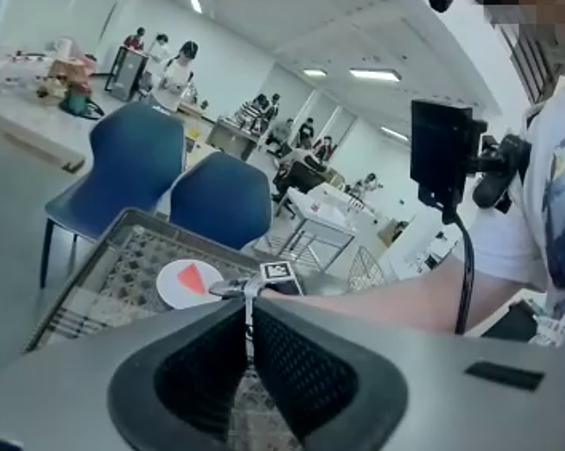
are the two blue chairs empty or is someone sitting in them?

both blue chairs are empty.

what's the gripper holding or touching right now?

it looks to be at a thin, light-coloured strip between its jaws, but it's hard to tell exactly what that is or whether it's gripped.

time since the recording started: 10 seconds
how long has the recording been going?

10 seconds

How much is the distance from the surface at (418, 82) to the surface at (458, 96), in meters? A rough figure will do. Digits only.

0.6

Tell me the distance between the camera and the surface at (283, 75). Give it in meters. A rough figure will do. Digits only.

4.6

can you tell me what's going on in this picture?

it's a tilted wide-angle view from a dark gripper in a bright, busy room, with a person's arm reaching in, two blue chairs, a white disc with a red wedge, and several people around tables in the background.

